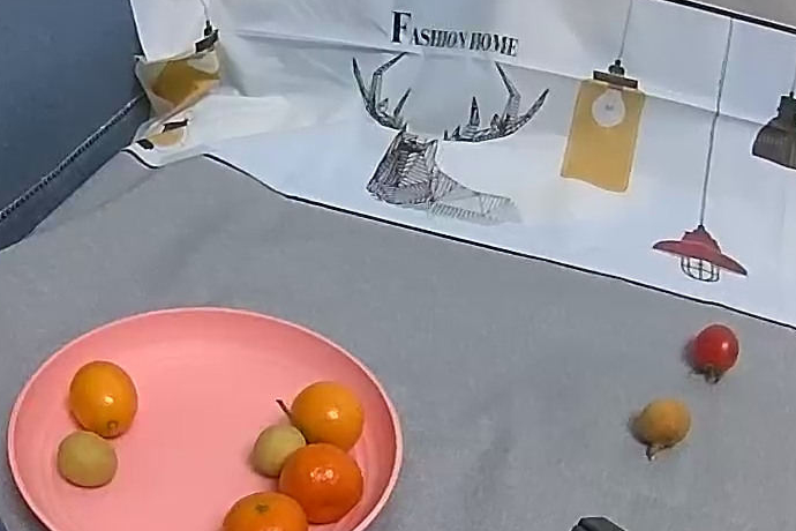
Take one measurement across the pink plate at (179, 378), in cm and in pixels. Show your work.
Real size: about 19.9 cm
Edges: (6, 449), (403, 449)
Apparent size = 403 - 6 = 397 px
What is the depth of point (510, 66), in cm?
72.1
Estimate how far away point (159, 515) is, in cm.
41.3
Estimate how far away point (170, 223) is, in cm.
62.3
